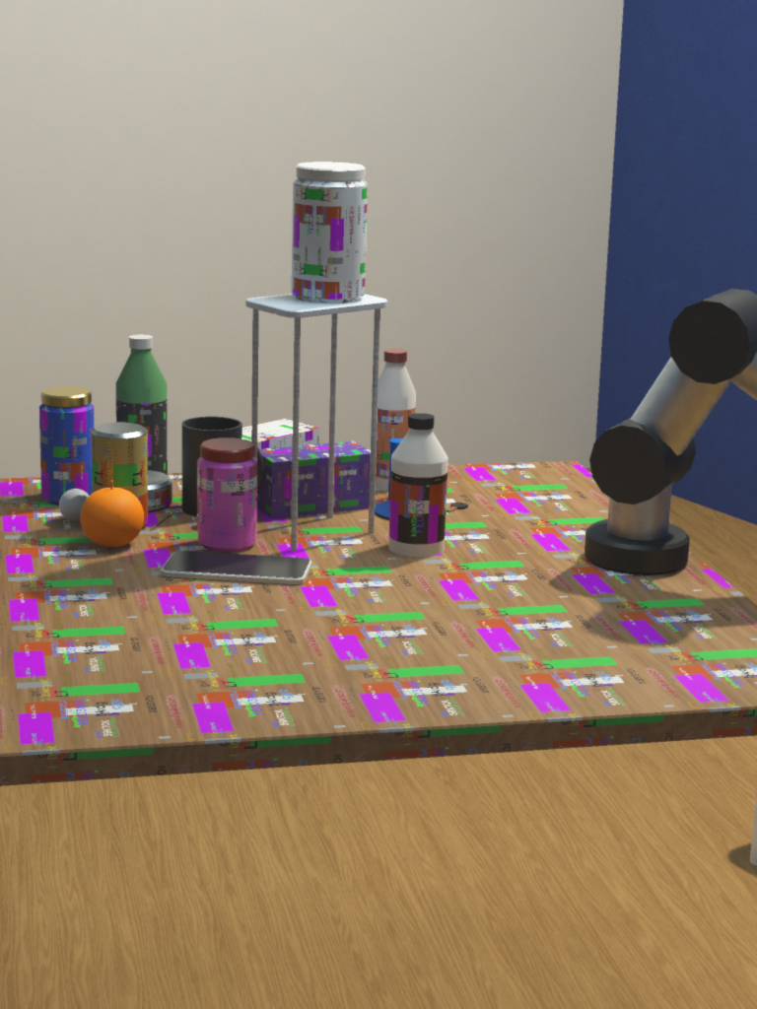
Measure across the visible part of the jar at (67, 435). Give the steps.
Physical size ~ 12.8 cm
Edges: (67, 386), (67, 490)
Apparent size = 490 - 386 = 104 px
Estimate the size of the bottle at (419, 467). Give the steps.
Physical size ~ 16.6 cm
Edges: (416, 556), (421, 413)
Apparent size = sqrt((421 - 416)**2 + (556 - 413)**2) = 143 px
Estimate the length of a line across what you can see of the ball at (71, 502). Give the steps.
Physical size ~ 3.7 cm
Edges: (67, 518), (76, 489)
Apparent size = sqrt((76 - 67)**2 + (518 - 489)**2) = 30 px
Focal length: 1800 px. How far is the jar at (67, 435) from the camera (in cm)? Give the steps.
Distance from the camera = focal length * physical size / apparent size = 1800 * 12.8 / 104 = 221.5 cm
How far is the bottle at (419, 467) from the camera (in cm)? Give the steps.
Distance from the camera = focal length * physical size / apparent size = 1800 * 16.6 / 143 = 209.0 cm
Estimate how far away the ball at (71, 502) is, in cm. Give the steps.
Distance from the camera = focal length * physical size / apparent size = 1800 * 3.7 / 30 = 222.0 cm
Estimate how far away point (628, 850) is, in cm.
330.0
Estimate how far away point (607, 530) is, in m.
2.09
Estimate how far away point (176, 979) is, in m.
2.83
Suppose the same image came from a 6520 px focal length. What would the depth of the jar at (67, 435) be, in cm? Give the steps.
Distance from the camera = focal length * physical size / apparent size = 6520 * 12.8 / 104 = 802.5 cm
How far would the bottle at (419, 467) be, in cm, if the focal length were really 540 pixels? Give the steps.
Distance from the camera = focal length * physical size / apparent size = 540 * 16.6 / 143 = 62.7 cm
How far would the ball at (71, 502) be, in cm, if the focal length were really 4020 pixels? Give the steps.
Distance from the camera = focal length * physical size / apparent size = 4020 * 3.7 / 30 = 495.8 cm
